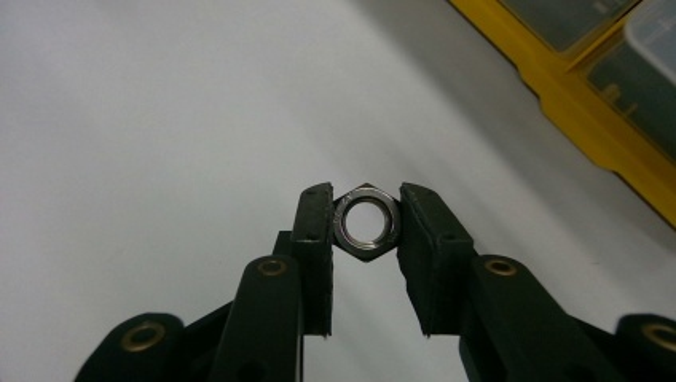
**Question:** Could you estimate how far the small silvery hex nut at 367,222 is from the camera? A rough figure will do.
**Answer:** 20 centimeters

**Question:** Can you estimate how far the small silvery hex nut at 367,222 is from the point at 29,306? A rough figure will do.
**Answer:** 18 centimeters

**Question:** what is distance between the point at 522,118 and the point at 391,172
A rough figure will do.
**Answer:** 10 centimeters

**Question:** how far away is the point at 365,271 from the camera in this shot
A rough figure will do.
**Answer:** 19 centimeters

